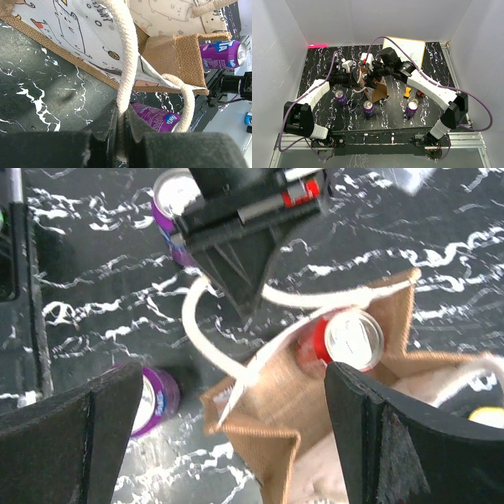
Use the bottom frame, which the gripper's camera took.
Operator: Please report the distance between the fingertips and the red beverage can located at (346, 339). In inches, please.
Robot: 7 inches, roughly.
